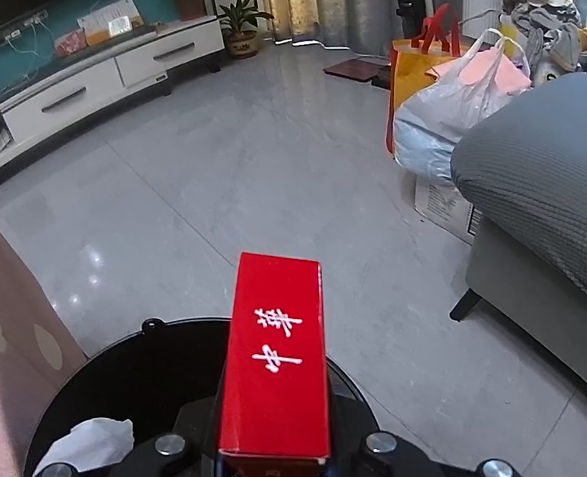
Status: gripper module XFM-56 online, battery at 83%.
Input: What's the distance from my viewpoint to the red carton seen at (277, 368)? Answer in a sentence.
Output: I'd estimate 8.5 cm.
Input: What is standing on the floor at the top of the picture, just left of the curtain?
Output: It is a green plant in a pot.
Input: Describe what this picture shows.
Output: A gripper holds a small red box with white writing above a round black object, in a room with a shiny grey tiled floor, a sofa, bags and a long low cabinet.
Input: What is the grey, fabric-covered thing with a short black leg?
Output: It looks like a sofa.
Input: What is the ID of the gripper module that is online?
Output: The gripper module's ID is XFM-56.
